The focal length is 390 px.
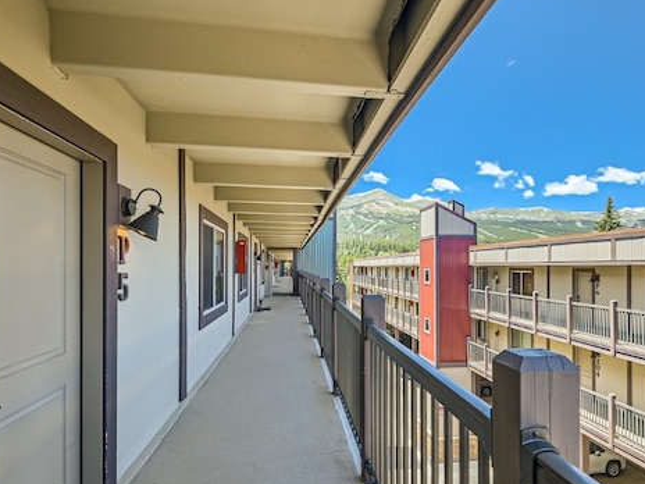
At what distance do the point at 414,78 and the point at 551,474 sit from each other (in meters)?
1.62

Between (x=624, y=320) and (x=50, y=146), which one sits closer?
(x=50, y=146)

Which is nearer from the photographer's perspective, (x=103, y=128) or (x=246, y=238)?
(x=103, y=128)

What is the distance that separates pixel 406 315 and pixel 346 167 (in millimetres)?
15745

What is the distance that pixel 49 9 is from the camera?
1743 millimetres

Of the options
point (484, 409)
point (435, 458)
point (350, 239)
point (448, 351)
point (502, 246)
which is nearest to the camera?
point (484, 409)

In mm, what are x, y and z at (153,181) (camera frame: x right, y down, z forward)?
(-1181, -421, 2951)

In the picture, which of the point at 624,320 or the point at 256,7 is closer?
the point at 256,7

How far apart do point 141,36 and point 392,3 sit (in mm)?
1051

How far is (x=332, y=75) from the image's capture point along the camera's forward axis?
1777 mm

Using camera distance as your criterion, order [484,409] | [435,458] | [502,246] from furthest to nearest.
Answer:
[502,246], [435,458], [484,409]

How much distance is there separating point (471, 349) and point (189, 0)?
14.1 meters

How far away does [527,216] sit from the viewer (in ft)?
143

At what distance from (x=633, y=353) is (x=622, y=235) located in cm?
233

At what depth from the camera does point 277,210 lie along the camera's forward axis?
6.19 meters

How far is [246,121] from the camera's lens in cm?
281

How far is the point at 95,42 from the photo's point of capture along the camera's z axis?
176 centimetres

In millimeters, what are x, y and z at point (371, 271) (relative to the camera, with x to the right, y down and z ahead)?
(3379, 2022, 25522)

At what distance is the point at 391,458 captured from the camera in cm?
167

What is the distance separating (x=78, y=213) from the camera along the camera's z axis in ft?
6.91

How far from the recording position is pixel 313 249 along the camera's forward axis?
1611cm

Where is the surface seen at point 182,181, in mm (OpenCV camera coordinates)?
(-1186, -513, 3567)

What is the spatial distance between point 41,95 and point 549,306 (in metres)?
10.00
